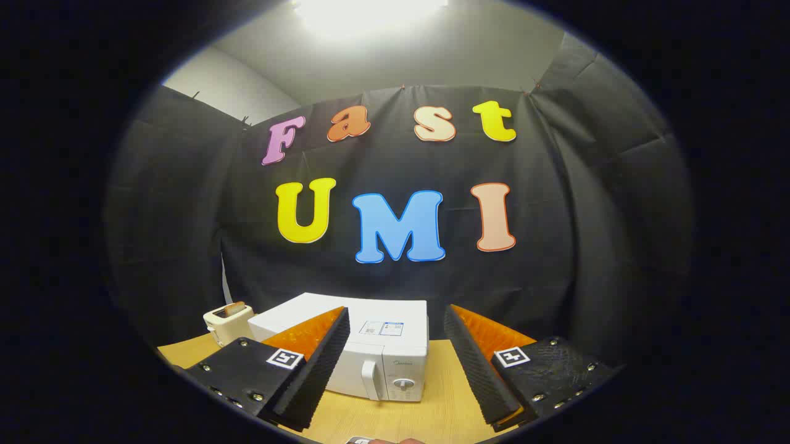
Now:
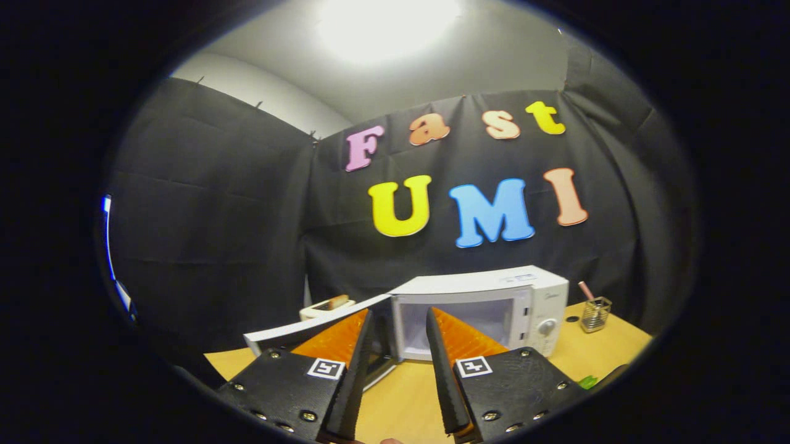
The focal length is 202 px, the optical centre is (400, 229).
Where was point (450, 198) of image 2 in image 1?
[354, 207]
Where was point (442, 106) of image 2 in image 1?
[374, 98]
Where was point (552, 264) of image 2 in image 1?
[462, 291]
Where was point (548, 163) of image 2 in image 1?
[481, 175]
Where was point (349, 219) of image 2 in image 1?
[256, 218]
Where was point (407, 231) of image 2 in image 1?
[307, 238]
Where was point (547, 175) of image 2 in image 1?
[475, 190]
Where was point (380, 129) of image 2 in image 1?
[302, 120]
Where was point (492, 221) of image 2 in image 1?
[397, 237]
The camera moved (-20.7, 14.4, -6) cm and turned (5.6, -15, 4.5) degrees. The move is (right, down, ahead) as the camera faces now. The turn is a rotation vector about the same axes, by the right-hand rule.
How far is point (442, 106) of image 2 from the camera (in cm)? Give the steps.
In image 1: (374, 98)
Lens distortion: too large to triangulate
Estimated depth ≈ 98.1 cm
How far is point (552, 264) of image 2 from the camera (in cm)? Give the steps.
In image 1: (462, 291)
Lens distortion: too large to triangulate
Estimated depth ≈ 66.4 cm
